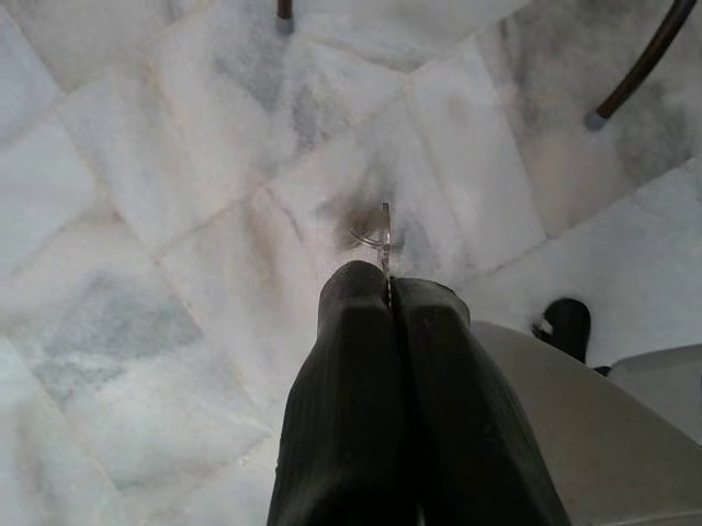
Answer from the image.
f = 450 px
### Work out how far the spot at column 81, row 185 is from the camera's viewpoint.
65.9 cm

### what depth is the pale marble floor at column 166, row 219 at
65.7 cm

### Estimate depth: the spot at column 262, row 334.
66.0 cm

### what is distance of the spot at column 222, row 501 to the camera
67.4 cm

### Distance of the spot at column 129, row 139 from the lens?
65.4 cm

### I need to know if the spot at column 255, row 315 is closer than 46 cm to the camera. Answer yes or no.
no

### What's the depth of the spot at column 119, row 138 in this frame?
65.4 cm

